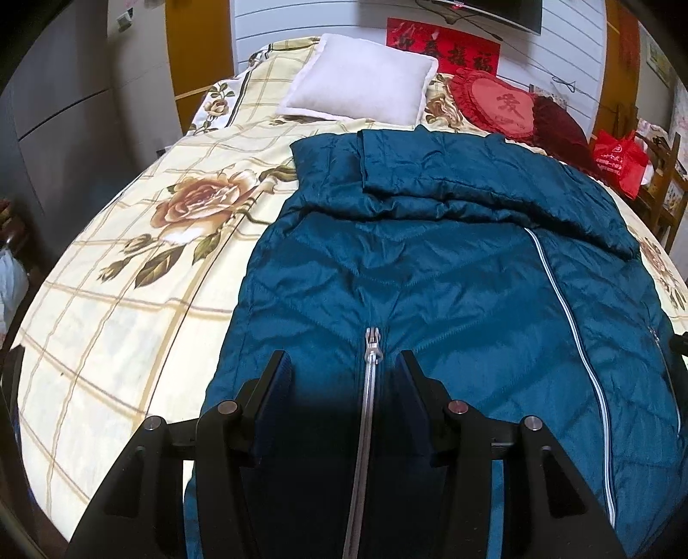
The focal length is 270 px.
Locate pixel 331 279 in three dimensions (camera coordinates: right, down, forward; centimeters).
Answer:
(-0.9, -0.6, 18.1)

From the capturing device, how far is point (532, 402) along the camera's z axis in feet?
0.377

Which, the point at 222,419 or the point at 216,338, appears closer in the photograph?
the point at 222,419

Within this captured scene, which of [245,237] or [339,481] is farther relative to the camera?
[245,237]

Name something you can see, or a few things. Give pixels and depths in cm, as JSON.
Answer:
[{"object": "cream floral checked sheet", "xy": [129, 301], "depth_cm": 19.7}, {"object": "red heart cushion", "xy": [494, 102], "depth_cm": 72.2}, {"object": "white pillow", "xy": [360, 81], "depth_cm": 55.7}, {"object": "silver pocket zipper", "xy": [370, 344], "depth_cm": 15.4}, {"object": "large teal quilted jacket", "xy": [430, 266], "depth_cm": 19.4}]

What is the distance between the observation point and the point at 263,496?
0.093 m

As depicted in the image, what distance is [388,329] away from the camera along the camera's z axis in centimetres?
16.1

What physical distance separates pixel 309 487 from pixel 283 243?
169 mm

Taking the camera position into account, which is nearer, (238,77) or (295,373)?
(295,373)

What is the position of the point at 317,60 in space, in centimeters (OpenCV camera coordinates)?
(-7.6, -66.6, 55.9)

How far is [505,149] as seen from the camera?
0.272 m

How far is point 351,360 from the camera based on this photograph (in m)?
0.148

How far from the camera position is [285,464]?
0.346 ft

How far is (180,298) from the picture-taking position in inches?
7.82

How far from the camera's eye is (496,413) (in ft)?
0.377

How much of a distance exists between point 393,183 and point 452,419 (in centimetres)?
21.3

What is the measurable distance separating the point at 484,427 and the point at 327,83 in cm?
77.8

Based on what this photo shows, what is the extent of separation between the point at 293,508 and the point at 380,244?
0.626 ft
